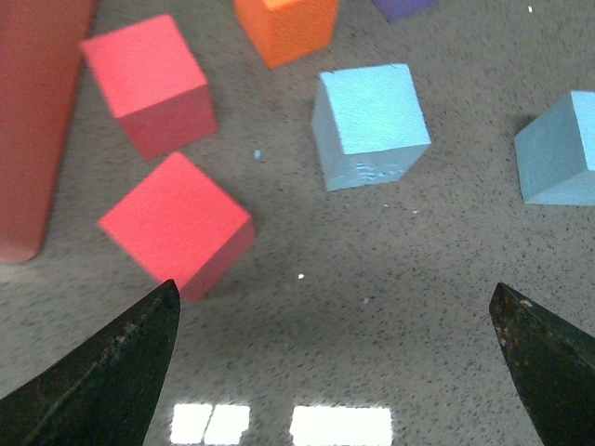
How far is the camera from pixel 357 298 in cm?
26.0

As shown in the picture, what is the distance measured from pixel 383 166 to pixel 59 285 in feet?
0.760

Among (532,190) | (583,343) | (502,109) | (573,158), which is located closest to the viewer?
(583,343)

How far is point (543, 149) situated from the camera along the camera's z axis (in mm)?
269

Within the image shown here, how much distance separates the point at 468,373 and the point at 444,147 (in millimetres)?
175

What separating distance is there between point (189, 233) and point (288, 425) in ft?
0.441

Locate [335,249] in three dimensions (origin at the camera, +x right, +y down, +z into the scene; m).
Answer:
(0.028, 0.015, 0.269)

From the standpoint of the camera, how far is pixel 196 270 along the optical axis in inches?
7.80

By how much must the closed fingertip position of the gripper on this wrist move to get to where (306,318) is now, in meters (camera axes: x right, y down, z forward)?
(-0.004, 0.042, 0.150)

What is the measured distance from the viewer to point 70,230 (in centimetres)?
25.5

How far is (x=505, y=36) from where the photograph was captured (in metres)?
0.354

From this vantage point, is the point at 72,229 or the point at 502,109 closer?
the point at 72,229

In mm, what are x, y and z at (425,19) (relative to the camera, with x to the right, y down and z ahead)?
(122, -198, 349)

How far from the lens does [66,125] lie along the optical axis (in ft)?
0.887

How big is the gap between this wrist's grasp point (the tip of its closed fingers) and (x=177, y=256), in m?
0.122

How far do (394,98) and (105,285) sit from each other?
227 mm

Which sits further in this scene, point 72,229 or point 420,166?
point 420,166

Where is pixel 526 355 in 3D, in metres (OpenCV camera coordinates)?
(0.053, 0.029, 0.085)

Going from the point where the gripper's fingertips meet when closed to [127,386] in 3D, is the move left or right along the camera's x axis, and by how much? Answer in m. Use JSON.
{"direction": "left", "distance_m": 0.045}

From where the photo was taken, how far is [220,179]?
0.909ft

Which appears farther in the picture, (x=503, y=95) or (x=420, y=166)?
(x=503, y=95)

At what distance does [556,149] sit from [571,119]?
21mm

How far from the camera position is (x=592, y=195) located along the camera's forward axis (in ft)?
0.887

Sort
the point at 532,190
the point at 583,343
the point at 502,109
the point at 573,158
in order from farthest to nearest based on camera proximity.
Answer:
the point at 502,109 > the point at 532,190 > the point at 573,158 > the point at 583,343

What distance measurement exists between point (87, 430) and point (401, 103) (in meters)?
0.233

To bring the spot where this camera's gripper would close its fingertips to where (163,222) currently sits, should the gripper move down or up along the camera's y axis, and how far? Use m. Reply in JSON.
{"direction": "up", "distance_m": 0.022}

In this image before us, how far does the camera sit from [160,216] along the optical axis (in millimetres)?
205
